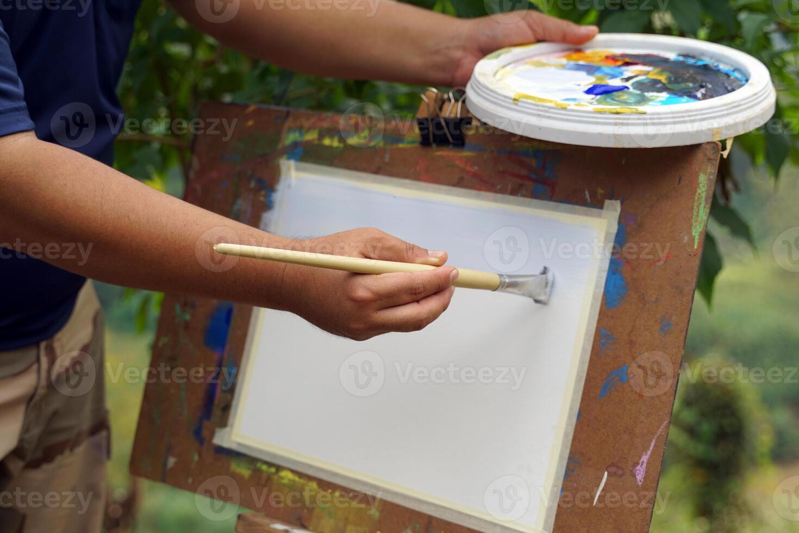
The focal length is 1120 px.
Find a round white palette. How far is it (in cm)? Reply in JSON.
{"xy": [624, 91], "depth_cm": 103.2}
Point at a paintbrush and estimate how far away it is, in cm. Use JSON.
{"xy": [374, 265], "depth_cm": 90.8}
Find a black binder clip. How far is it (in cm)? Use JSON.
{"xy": [443, 118], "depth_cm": 112.2}
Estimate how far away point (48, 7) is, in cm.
105.7
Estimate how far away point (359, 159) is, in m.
1.176
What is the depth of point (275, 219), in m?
1.216
